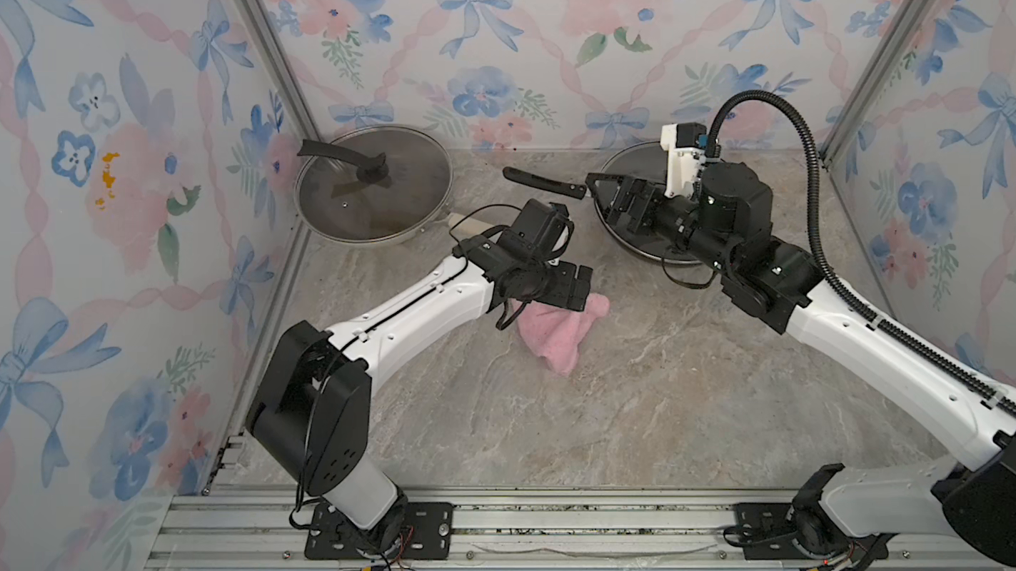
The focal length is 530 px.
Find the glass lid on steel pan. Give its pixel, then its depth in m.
(361, 182), 1.037 m
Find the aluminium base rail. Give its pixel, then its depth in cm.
(483, 549), 74.5 cm
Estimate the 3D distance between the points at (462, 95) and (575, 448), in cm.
73.5
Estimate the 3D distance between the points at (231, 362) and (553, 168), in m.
0.73
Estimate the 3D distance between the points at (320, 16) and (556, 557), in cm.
99.0
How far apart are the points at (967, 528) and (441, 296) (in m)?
0.51
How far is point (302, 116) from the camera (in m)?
1.16
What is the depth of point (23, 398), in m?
0.55
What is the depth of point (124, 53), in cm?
68.0
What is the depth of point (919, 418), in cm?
46.4
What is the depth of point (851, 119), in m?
1.17
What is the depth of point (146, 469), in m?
0.74
